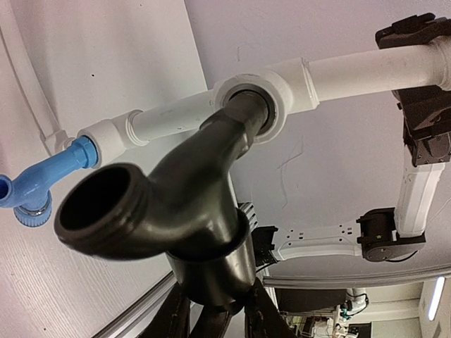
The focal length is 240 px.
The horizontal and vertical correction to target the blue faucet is 13.4 centimeters left and 1.4 centimeters up.
